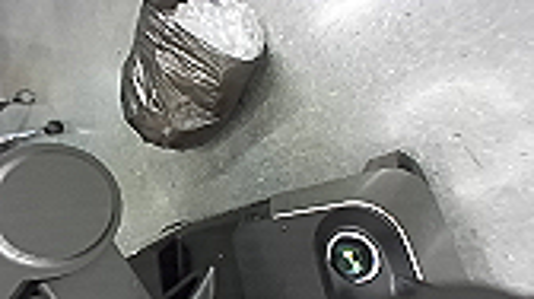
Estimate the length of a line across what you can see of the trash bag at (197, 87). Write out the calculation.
Actual size ≈ 22.5 cm
Opposite edges: (132, 54), (234, 106)
Apparent size = √((234 - 132)² + (106 - 54)²) = 114 px
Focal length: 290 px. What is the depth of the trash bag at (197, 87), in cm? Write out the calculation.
Distance = focal length · actual size / apparent size = 290 · 22.5 / 114 = 57.2 cm
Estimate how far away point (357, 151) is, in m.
0.56
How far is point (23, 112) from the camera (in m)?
1.55
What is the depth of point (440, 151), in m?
0.48
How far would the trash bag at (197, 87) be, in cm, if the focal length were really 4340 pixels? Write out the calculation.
Distance = focal length · actual size / apparent size = 4340 · 22.5 / 114 = 856.6 cm
